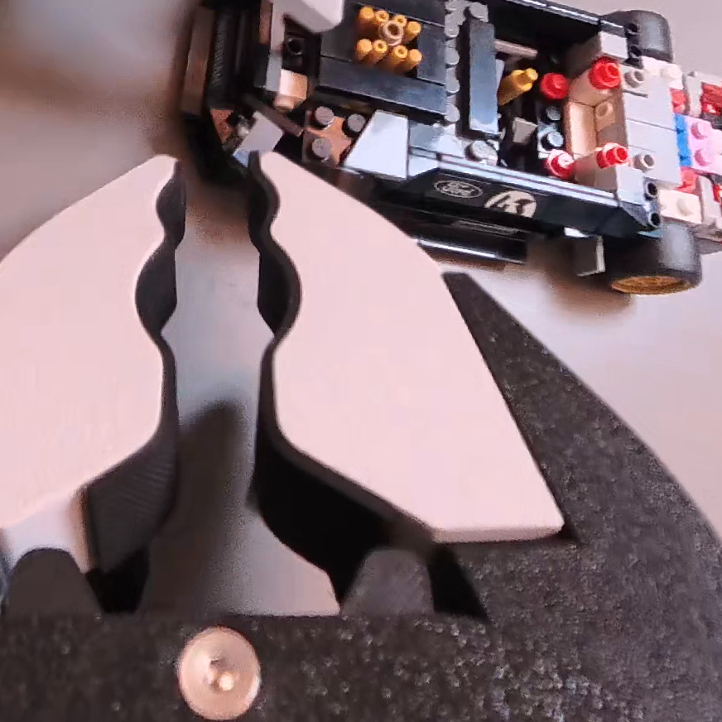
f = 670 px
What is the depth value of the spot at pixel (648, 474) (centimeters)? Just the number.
8.1
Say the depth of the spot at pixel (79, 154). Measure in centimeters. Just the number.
14.4
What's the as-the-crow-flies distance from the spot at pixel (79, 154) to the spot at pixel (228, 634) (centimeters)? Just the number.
12.5
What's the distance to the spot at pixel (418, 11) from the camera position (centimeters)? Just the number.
15.3
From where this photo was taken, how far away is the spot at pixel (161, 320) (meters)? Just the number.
0.102
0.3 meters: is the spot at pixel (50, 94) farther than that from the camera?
No
